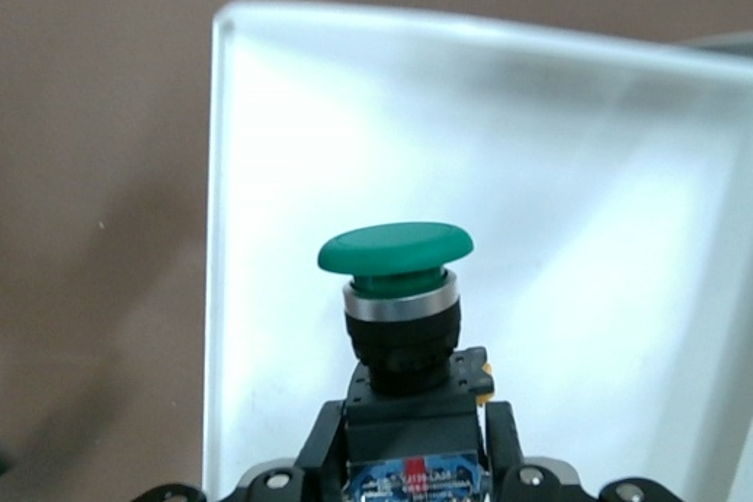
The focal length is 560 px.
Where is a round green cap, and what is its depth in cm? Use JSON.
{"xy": [394, 259], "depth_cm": 13.9}
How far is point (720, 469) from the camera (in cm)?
30.0
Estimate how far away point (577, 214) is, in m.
0.24
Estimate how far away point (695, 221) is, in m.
0.25
